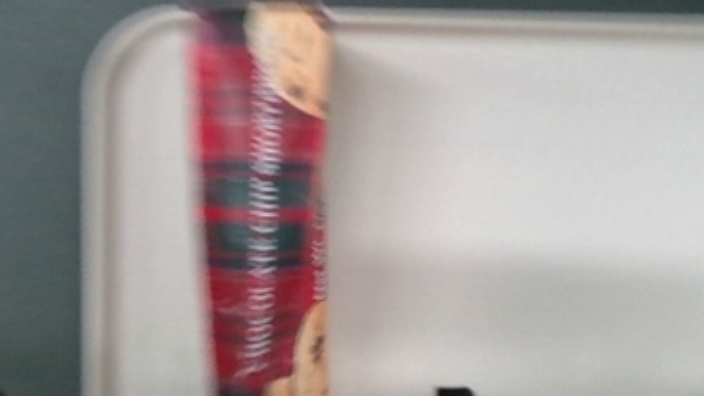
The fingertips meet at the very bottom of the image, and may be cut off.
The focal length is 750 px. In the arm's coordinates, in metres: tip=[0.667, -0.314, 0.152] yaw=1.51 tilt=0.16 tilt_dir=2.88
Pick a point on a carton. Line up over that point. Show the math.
Carton: pixel (261, 259)
Spot straight below the gripper: (222, 342)
Error right in the image ~ 0.012 m
Error up in the image ~ 0.024 m
Image right, in the arm's axes = (cos(yaw), sin(yaw)) = (cos(1.51), sin(1.51)) = (0.061, 0.998)
Image up, in the arm's axes = (-sin(yaw), cos(yaw)) = (-0.998, 0.061)
Move = error right * image right + error up * image up = 0.012 * (0.061, 0.998) + 0.024 * (-0.998, 0.061) = (-0.023, 0.013) m
New position = tip + move = (0.667, -0.314) + (-0.023, 0.013) = (0.644, -0.301) m
Distance to move = sqrt((-0.023)**2 + 0.013**2) = 0.026 m
Lined up already (within 0.02 m)? 0.026 >= 0.02, so no
